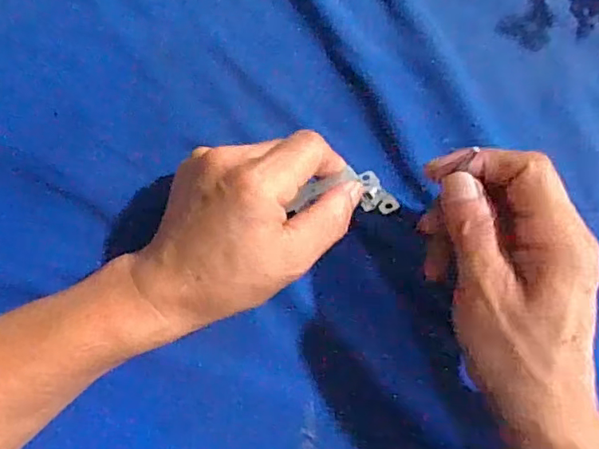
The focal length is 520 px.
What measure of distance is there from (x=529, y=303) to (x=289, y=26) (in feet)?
0.691

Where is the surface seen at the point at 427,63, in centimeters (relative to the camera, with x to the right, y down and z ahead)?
(7.8, -10.7, 35.9)

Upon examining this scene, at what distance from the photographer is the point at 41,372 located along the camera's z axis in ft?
0.795

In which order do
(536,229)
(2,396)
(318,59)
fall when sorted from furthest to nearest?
(318,59), (536,229), (2,396)

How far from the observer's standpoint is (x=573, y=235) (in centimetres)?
26.7

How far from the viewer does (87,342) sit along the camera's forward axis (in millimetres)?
249

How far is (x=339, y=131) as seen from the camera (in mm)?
347

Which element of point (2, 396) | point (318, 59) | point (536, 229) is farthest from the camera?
point (318, 59)

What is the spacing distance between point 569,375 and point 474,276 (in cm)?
5.7

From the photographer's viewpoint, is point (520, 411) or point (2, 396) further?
point (520, 411)

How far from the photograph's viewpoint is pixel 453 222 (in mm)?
286

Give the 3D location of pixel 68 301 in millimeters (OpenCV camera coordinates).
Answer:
(-123, 41, 258)

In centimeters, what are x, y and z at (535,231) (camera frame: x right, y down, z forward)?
(10.5, 0.2, 27.2)

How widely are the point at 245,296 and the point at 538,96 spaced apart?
243 millimetres

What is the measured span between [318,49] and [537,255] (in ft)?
0.578

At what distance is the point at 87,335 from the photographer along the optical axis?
24.9 centimetres

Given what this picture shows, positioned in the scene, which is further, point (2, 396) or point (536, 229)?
point (536, 229)

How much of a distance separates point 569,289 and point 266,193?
0.141 meters

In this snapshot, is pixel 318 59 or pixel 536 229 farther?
pixel 318 59

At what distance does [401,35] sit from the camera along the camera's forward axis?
0.357 m

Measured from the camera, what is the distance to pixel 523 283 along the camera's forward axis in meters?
0.270

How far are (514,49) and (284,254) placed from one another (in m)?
0.225

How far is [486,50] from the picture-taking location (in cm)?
36.8
